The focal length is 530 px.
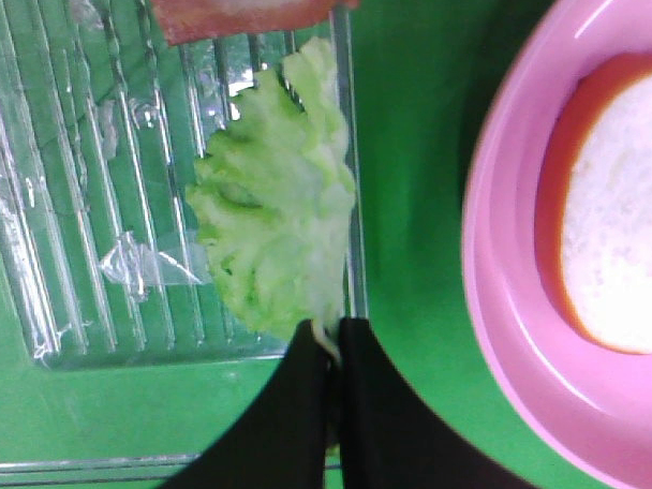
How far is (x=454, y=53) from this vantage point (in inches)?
6.40

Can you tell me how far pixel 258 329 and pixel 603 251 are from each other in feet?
0.380

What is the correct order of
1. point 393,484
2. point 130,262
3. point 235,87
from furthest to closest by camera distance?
1. point 130,262
2. point 235,87
3. point 393,484

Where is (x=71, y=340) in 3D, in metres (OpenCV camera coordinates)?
(-0.095, 0.035, 0.201)

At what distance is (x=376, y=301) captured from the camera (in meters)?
0.194

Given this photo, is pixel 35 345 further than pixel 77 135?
Yes

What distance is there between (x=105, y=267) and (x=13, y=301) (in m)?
0.038

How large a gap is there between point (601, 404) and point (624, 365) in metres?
0.016

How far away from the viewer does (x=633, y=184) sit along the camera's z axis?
15.4 centimetres

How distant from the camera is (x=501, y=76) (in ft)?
0.540

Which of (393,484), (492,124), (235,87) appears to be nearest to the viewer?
(393,484)

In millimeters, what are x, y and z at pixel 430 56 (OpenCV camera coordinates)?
(33, -59, 163)

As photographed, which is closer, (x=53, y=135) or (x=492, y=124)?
(x=492, y=124)

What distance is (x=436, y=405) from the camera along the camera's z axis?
21.0cm

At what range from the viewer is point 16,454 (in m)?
0.219

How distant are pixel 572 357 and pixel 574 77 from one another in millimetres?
96

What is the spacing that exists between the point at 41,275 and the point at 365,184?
0.392 feet

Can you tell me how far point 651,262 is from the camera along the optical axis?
16.1cm

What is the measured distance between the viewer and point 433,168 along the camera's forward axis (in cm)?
17.6

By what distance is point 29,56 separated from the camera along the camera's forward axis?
165 millimetres

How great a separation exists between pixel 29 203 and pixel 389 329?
13.4 centimetres

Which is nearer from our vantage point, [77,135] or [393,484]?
[393,484]

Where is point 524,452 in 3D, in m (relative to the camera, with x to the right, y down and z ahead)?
(0.079, 0.082, 0.217)
